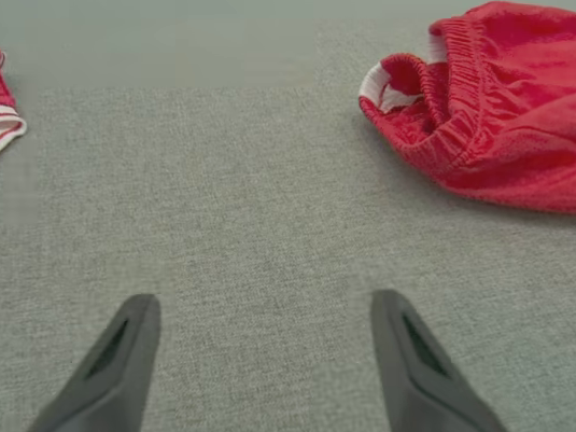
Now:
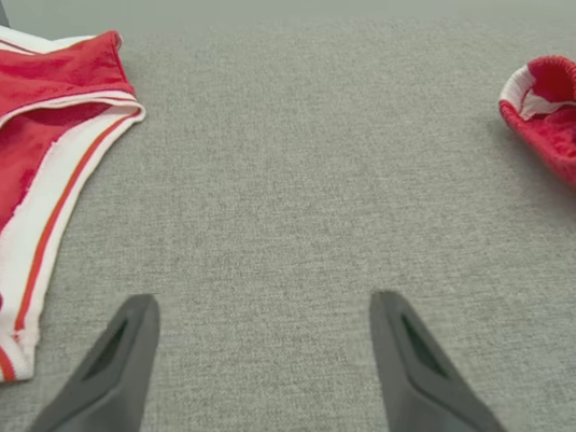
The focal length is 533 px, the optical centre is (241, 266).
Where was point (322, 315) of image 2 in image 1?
[192, 304]
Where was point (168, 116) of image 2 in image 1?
[50, 127]
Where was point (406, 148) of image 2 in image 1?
[277, 144]
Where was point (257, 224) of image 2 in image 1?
[134, 225]
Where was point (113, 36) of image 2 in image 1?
out of view
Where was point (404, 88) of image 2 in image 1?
[279, 89]
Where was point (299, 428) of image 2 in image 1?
[167, 410]
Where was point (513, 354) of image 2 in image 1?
[363, 325]
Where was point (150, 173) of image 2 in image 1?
[30, 183]
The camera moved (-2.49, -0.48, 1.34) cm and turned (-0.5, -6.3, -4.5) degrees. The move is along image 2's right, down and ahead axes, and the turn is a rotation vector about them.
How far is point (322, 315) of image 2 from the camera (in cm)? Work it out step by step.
In image 1: (192, 304)
Lens distortion: small
Corrected for the turn = (192, 304) rotated by (0.5, 6.3, 4.5) degrees = (248, 298)
Shift in x = 248 − 322 = -74 px
Pixels from centre = 248 − 241 = 7 px
Depth = (focal length × move right − pixels from centre × move ahead) ÷ shift = (533 × (-2.49) − 7 × 1.34) ÷ (-74) = (-1327.17 − 9.38) ÷ (-74) = -1336.55 ÷ (-74) = 18.1 cm
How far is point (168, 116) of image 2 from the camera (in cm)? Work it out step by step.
In image 1: (50, 127)
Lens distortion: small
Corrected for the turn = (50, 127) rotated by (0.5, 6.3, 4.5) degrees = (125, 115)
Shift in x = 125 − 168 = -43 px
Pixels from centre = 125 − 241 = -116 px
Depth = (focal length × move right − pixels from centre × move ahead) ÷ shift = (533 × (-2.49) − (-116) × 1.34) ÷ (-43) = (-1327.17 − (-155.44)) ÷ (-43) = -1171.73 ÷ (-43) = 27.2 cm
